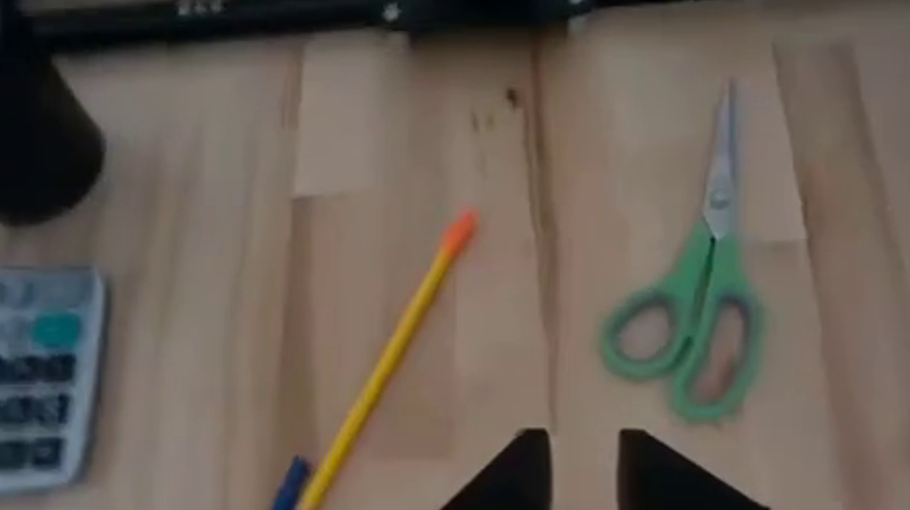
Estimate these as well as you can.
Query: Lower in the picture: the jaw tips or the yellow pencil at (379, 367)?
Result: the jaw tips
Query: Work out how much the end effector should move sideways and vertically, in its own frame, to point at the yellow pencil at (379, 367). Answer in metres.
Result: 0.088 left; 0.067 down
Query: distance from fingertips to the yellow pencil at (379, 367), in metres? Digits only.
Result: 0.244
